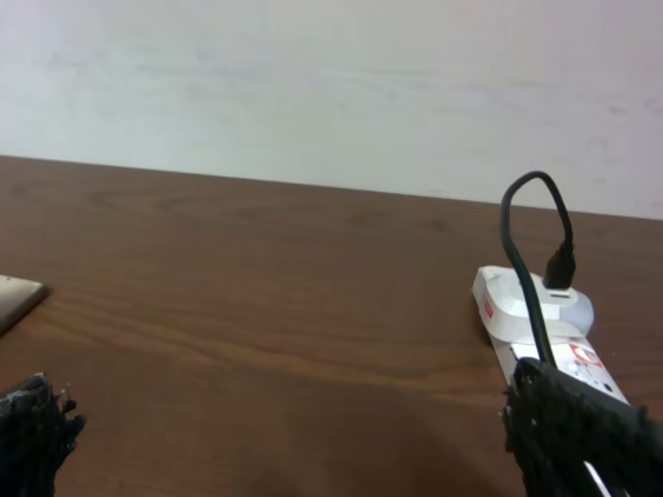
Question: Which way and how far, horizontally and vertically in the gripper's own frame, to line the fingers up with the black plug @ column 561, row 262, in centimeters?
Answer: Move 21.2 cm to the right and 7.6 cm down.

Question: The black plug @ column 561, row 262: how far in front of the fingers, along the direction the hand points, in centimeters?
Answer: That'd be 22.2 cm.

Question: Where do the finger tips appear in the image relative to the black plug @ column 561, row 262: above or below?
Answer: In the image, the finger tips are below the black plug @ column 561, row 262.

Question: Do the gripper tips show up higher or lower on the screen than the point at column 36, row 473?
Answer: The gripper tips are higher in the image.

